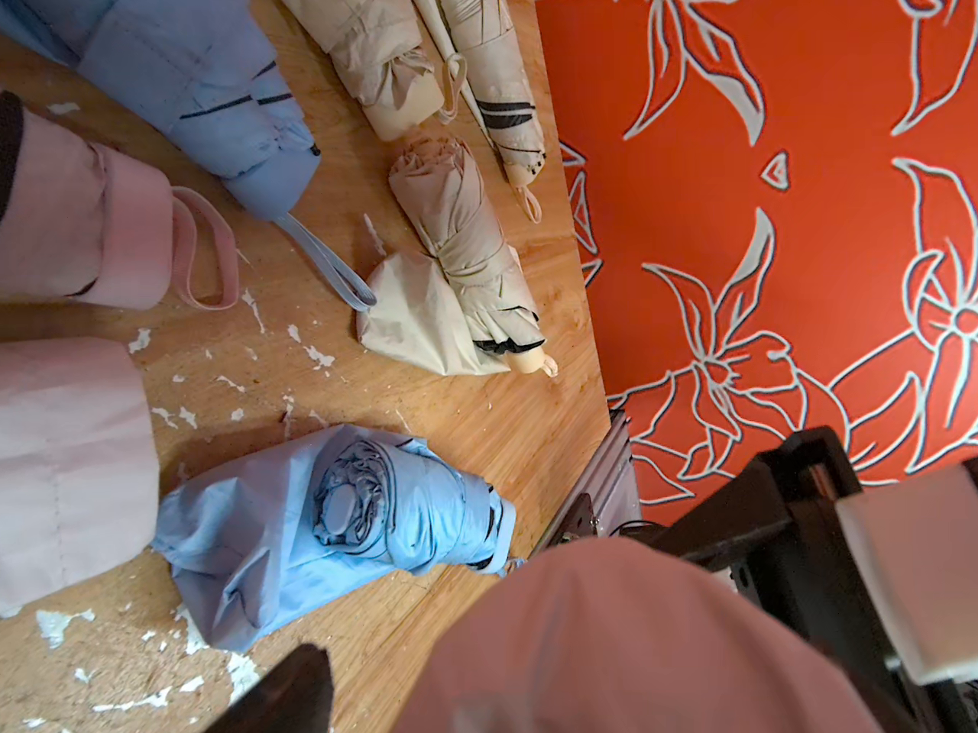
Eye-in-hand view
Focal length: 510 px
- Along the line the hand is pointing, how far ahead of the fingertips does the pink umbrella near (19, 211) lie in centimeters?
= 9.6
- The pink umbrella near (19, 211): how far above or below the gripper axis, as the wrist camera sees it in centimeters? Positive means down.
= -6.0
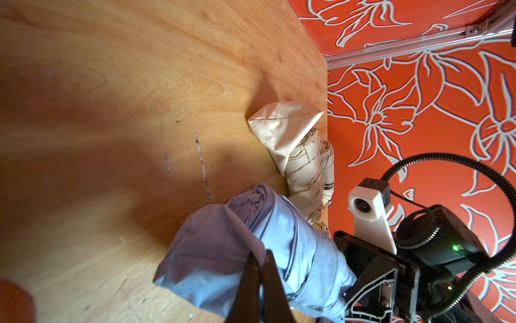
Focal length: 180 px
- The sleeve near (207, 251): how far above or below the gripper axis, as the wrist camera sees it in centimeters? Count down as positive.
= -0.5
